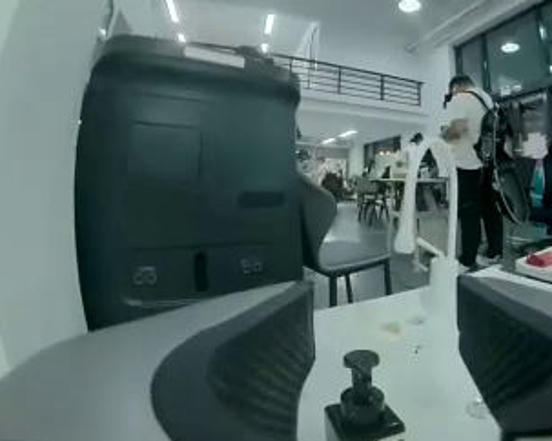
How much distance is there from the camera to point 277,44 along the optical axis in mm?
5816

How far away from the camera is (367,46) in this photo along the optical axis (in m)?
5.588

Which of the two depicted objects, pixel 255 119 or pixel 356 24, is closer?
pixel 255 119

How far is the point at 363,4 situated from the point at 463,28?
2428 mm

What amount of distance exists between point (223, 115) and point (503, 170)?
176.7 cm

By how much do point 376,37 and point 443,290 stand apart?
7.239 meters

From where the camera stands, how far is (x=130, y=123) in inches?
21.98

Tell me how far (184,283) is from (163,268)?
0.177 feet

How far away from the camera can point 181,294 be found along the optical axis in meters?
0.628

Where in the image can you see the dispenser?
(363, 425)

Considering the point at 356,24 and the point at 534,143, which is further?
the point at 356,24

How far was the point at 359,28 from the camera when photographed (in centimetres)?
545.2

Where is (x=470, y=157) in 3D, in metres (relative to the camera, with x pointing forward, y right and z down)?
(1.475, 1.274, -0.382)

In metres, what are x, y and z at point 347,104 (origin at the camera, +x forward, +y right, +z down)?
(5.673, 1.481, -2.584)

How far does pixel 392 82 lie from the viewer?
5.790 meters

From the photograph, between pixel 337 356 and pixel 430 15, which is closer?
pixel 337 356

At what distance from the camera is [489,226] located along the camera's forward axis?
1604 millimetres

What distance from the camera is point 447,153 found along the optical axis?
405mm
